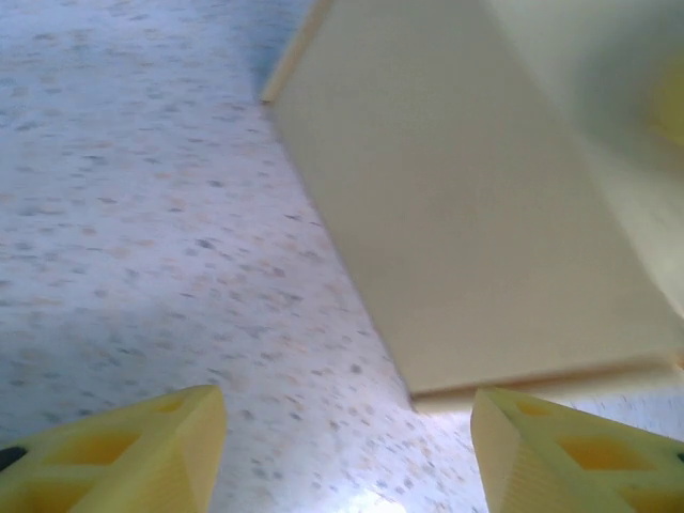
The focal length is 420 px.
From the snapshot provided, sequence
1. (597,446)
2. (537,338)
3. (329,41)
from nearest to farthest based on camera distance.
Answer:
(597,446)
(537,338)
(329,41)

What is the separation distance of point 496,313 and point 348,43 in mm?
101

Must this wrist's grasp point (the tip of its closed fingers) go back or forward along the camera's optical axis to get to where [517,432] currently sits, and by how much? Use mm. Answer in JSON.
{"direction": "back", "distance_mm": 23}

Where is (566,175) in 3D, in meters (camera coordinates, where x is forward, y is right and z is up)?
(0.099, 0.054, 0.019)

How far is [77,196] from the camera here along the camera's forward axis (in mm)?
133

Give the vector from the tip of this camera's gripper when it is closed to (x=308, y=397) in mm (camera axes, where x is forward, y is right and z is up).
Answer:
(56, -13, -16)

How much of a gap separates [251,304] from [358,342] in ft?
0.153

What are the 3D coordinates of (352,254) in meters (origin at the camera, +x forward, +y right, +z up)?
(0.172, 0.004, 0.000)

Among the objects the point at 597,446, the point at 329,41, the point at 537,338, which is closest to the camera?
the point at 597,446

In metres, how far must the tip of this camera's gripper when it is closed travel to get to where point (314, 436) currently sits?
0.060

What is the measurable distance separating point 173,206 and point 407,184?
0.273 ft

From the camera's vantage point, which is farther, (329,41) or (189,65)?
(189,65)

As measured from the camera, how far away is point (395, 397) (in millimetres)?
168

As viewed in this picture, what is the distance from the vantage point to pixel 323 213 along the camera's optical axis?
17.9 cm

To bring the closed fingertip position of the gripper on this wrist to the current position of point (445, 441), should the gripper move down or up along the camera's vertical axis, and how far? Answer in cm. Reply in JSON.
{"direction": "down", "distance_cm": 4.3}

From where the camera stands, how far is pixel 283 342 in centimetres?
15.2

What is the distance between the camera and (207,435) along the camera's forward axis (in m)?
0.084

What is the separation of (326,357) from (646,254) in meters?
0.107

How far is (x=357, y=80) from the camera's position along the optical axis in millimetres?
141

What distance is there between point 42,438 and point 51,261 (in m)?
0.073

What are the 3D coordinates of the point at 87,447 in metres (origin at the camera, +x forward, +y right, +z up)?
(0.069, -0.043, -0.032)

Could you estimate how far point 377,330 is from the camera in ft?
0.575

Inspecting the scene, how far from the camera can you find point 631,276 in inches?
3.72

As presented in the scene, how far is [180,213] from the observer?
0.490 ft

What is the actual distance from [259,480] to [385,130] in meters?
0.120

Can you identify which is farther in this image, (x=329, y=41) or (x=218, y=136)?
(x=218, y=136)

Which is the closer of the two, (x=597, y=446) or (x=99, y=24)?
(x=597, y=446)
